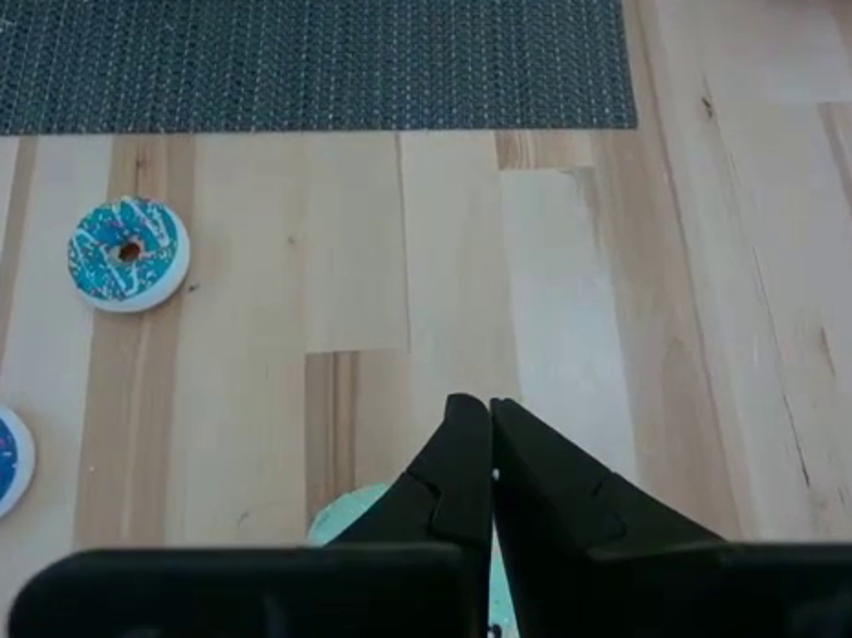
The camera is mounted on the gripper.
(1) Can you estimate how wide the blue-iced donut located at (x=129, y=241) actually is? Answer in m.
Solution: 0.046 m
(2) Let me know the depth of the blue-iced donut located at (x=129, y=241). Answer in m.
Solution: 0.245 m
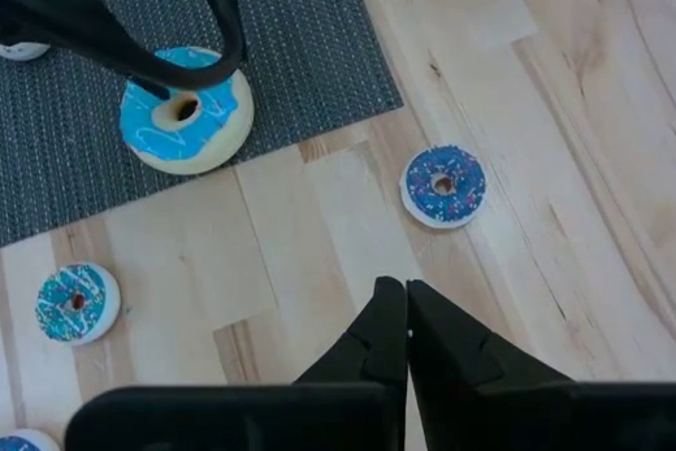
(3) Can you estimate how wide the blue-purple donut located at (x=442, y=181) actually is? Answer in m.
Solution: 0.048 m
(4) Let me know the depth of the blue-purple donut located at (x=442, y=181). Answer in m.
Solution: 0.246 m
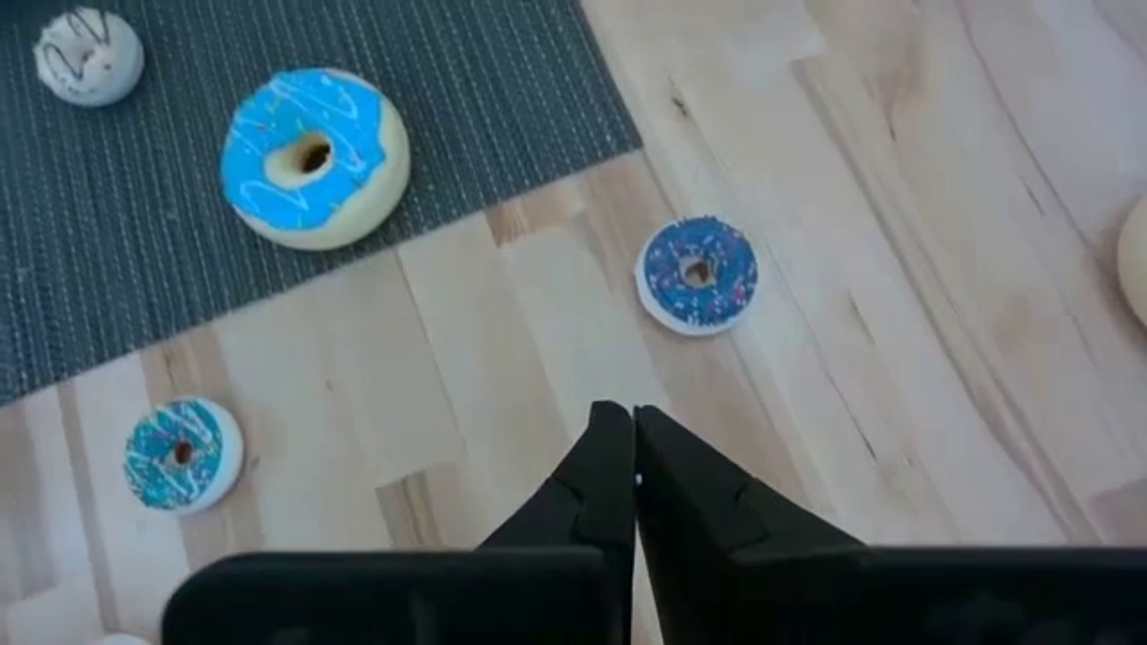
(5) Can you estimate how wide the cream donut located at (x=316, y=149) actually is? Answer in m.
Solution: 0.080 m
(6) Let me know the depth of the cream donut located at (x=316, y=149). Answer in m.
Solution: 0.263 m
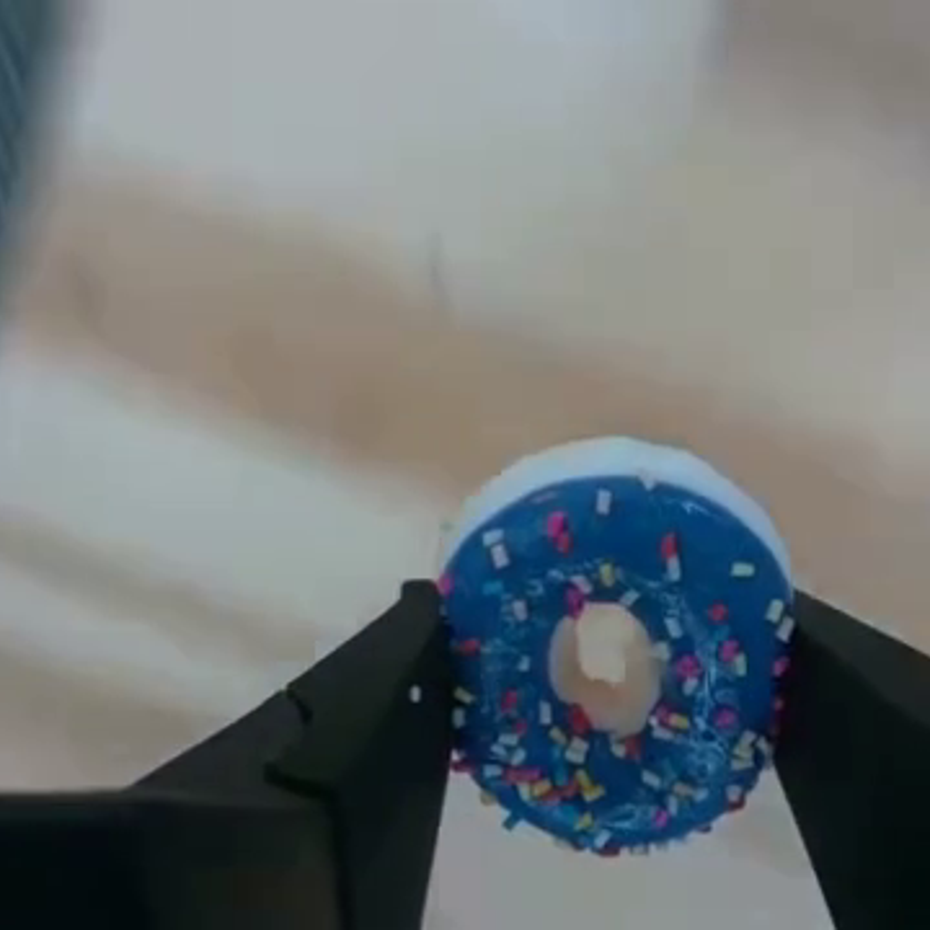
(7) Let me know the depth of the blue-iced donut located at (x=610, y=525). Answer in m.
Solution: 0.088 m
